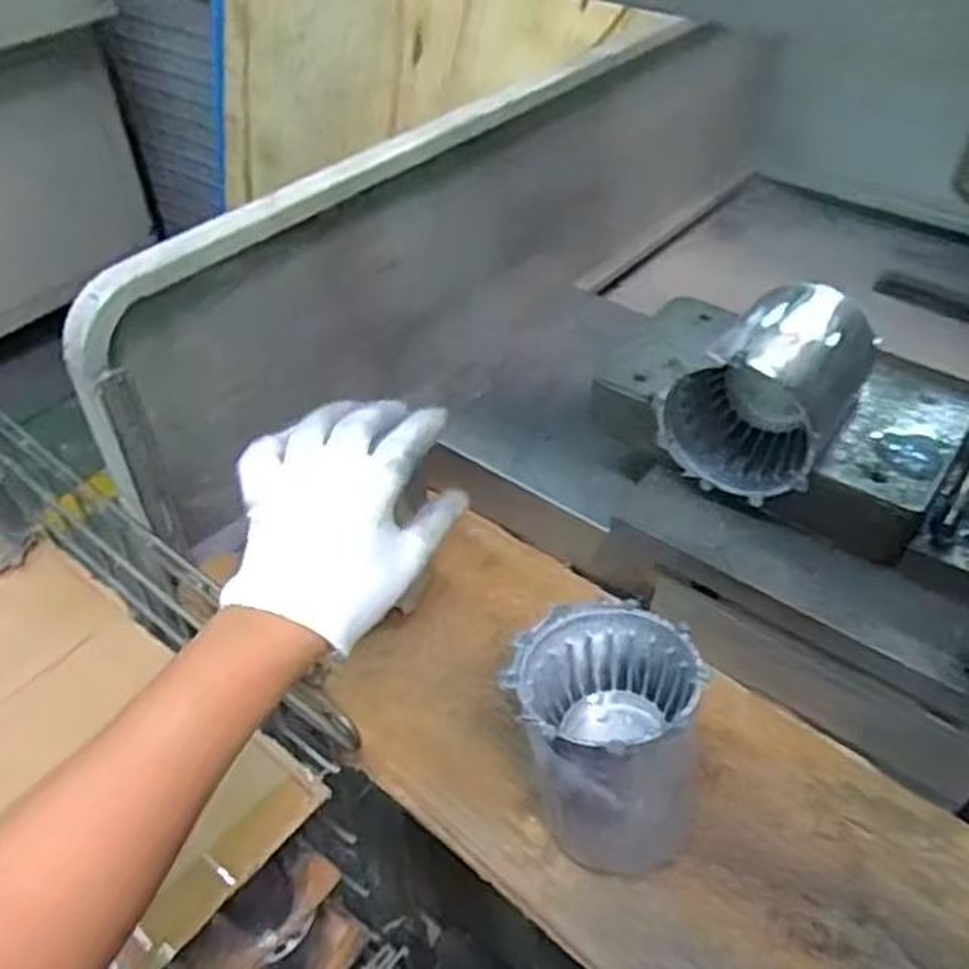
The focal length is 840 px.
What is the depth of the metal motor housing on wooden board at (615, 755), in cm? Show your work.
Edges: (606, 601), (606, 874)
True size: about 14.9 cm
Size in the image = 874 - 601 = 273 px
Distance = focal length * true size / size in the image = 840 * 14.9 / 273 = 45.8 cm
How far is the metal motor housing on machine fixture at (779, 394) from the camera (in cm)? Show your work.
Edges: (685, 476), (858, 307)
True size: about 15.1 cm
Size in the image = sqrt((858 - 685)^2 + (476 - 307)^2) = 242 px
Distance = focal length * true size / size in the image = 840 * 15.1 / 242 = 52.4 cm
